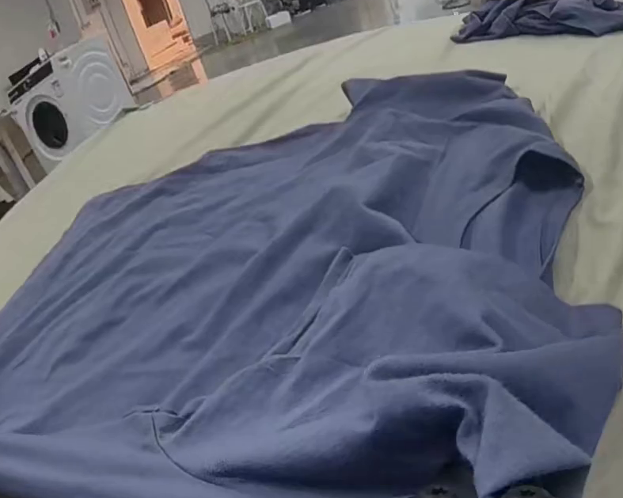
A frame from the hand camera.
- depth to pixel column 290, row 399 (m): 0.205
- pixel column 143, row 63 vs pixel column 545, row 270 nearer camera: pixel column 545, row 270
- z offset pixel column 504, row 299 from pixel column 357, row 431 (m): 0.040
- direct distance pixel column 357, row 431–pixel column 545, row 270 (m): 0.155
- pixel column 472, row 134 camera distance (m): 0.359
- dist pixel column 290, row 399 to pixel column 143, row 63 (m): 8.608
- pixel column 480, row 52 camera depth (m): 0.613
